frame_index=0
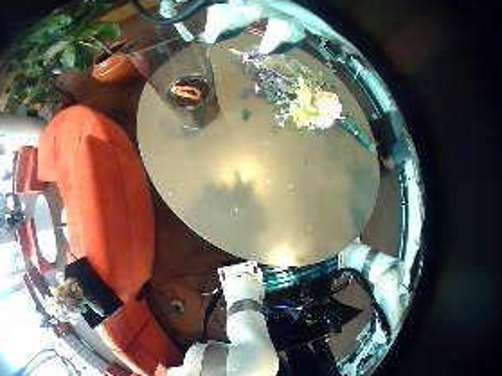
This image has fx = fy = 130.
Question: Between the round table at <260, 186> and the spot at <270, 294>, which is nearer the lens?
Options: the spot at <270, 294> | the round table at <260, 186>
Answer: the round table at <260, 186>

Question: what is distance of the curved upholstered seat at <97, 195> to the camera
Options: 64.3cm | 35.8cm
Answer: 35.8cm

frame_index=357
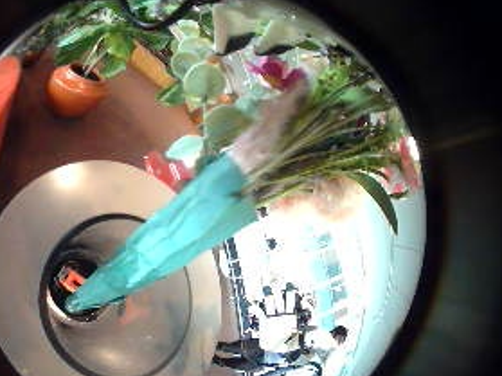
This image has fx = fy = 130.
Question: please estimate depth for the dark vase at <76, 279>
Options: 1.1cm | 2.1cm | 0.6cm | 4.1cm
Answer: 4.1cm

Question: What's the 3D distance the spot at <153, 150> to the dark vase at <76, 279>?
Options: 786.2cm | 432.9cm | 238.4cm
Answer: 238.4cm

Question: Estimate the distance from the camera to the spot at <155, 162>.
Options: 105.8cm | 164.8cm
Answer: 105.8cm

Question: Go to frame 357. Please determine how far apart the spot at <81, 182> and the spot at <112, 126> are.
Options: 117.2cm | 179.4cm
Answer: 179.4cm

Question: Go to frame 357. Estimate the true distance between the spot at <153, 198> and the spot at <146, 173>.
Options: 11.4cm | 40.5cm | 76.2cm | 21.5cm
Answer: 11.4cm

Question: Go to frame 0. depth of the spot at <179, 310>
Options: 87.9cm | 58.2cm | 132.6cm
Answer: 87.9cm

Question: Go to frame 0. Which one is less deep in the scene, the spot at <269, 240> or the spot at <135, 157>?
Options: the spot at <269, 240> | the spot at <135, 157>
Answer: the spot at <269, 240>

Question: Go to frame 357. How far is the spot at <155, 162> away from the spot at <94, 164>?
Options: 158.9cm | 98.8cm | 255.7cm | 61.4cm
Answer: 98.8cm

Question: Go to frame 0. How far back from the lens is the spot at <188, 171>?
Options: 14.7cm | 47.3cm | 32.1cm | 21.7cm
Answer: 32.1cm

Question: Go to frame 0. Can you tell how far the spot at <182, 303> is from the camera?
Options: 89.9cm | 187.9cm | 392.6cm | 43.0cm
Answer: 89.9cm

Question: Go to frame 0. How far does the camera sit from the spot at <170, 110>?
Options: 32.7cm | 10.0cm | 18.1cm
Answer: 32.7cm

